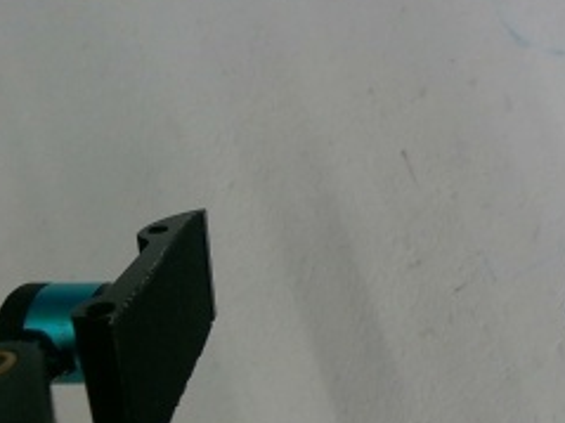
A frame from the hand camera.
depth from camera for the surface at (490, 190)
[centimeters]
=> Depth: 20.4 centimeters.
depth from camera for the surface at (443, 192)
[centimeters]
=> Depth: 20.5 centimeters.
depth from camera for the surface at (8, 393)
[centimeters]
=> Depth: 5.9 centimeters.
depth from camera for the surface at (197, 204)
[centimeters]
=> Depth: 20.7 centimeters.
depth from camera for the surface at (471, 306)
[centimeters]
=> Depth: 20.2 centimeters.
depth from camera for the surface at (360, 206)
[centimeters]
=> Depth: 20.5 centimeters.
